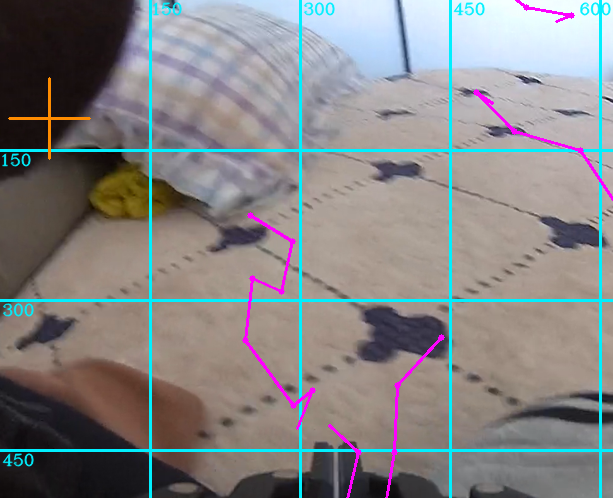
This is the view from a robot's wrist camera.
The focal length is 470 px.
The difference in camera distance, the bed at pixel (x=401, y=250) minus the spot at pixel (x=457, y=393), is 5.8 inches.
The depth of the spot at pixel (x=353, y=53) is 57.4 inches.
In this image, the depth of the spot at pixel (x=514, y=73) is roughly 39.8 inches.
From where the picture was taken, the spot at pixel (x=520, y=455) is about 6.4 inches away.
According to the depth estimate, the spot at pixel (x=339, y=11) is 54.9 inches from the camera.
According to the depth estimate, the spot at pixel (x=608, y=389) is 8.6 inches from the camera.
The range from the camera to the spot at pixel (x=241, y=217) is 19.9 inches.
